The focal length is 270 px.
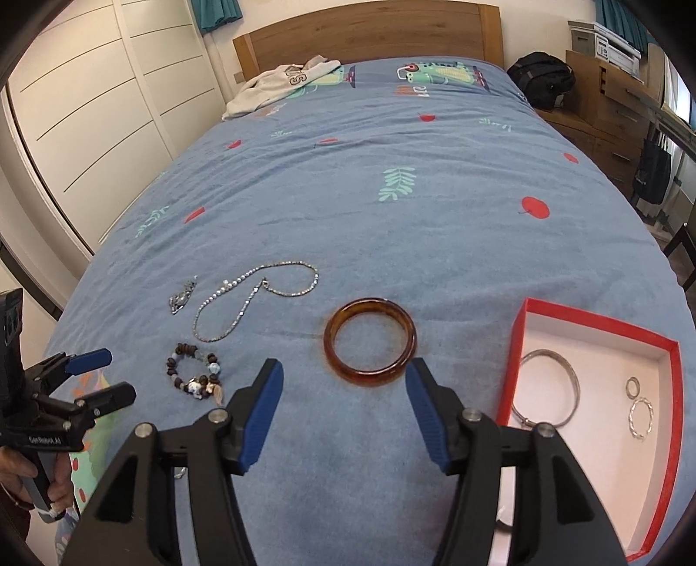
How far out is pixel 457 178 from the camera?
34.1cm

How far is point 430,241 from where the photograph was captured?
0.272 m

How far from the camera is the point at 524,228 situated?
0.261 meters

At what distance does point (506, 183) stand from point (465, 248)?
0.174m

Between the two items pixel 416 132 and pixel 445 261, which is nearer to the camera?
pixel 445 261

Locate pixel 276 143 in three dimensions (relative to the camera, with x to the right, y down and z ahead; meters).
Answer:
(-0.160, -0.360, 0.554)

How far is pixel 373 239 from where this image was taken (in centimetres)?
28.7

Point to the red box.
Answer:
(596, 330)

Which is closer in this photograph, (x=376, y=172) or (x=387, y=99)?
(x=376, y=172)

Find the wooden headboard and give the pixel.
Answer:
(370, 31)

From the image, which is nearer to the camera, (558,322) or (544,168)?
(558,322)

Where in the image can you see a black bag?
(542, 78)

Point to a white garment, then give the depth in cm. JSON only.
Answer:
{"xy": [283, 85], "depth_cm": 92.5}

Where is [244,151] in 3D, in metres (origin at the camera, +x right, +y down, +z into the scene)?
(-0.247, -0.353, 0.564)

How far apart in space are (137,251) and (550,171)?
2.589 ft

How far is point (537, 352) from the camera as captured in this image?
0.571ft

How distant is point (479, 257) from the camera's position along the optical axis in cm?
24.7

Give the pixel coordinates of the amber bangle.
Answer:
[370,340]

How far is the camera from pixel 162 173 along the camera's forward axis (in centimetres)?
74.9

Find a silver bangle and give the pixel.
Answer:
(549, 387)

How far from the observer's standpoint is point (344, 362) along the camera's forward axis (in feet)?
0.677

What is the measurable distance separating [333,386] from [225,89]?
6.768ft

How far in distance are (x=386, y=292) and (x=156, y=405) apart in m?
0.267
